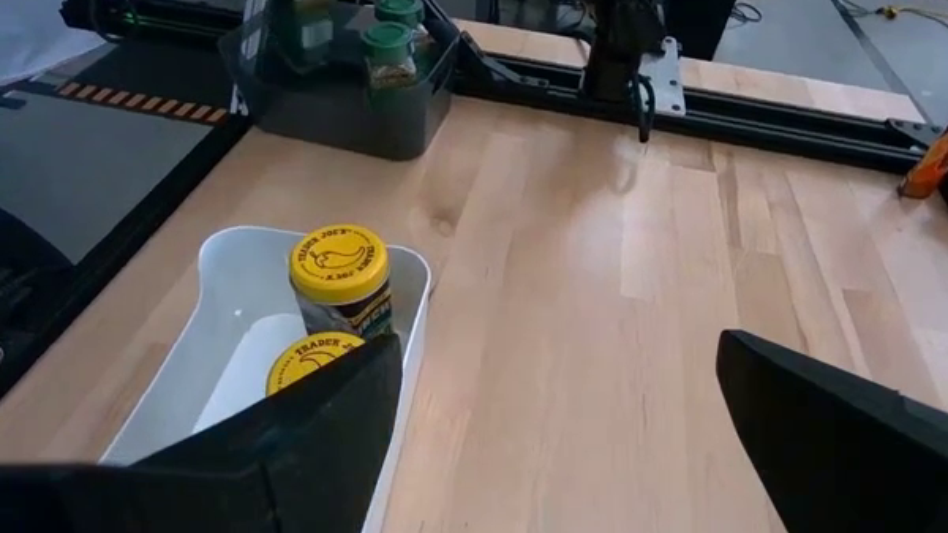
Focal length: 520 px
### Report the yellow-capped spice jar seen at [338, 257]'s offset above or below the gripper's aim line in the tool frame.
down: 2.8 cm

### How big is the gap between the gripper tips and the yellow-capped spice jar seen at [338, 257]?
17.9 cm

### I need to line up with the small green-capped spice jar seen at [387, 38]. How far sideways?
left: 10.8 cm

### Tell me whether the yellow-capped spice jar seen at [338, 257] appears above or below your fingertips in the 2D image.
above

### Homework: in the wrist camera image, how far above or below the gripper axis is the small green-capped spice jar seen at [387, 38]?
up: 8.8 cm

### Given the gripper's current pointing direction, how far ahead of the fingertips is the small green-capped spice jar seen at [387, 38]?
37.4 cm

